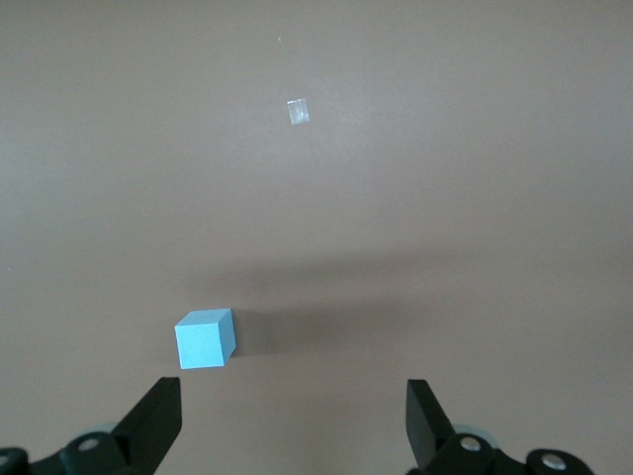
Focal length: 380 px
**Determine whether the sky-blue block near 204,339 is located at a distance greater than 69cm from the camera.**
nope

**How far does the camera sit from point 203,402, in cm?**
58.4

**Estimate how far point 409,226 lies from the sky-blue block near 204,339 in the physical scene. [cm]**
31.1

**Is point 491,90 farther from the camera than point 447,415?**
nope

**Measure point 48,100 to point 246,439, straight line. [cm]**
56.4

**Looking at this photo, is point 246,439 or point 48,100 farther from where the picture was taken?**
point 246,439

